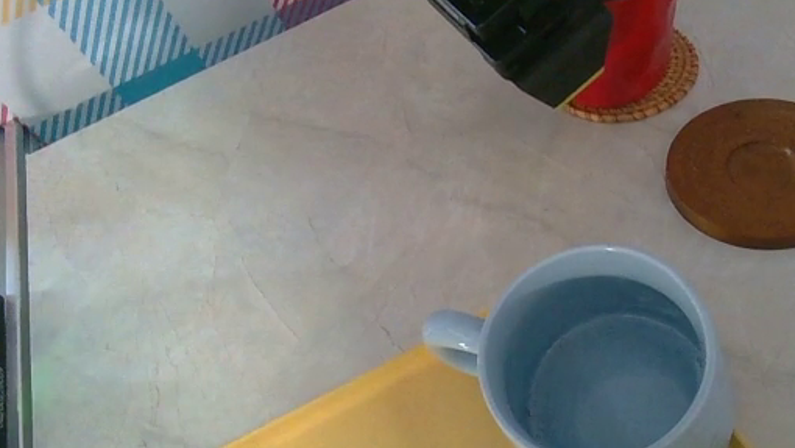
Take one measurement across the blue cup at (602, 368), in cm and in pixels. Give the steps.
Actual span ~ 8.7 cm
Edges: (514, 445), (692, 291)
Apparent span = sqrt((692 - 514)**2 + (445 - 291)**2) = 235 px
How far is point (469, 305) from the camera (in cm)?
36.4
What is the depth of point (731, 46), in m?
0.431
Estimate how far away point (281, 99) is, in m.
0.506
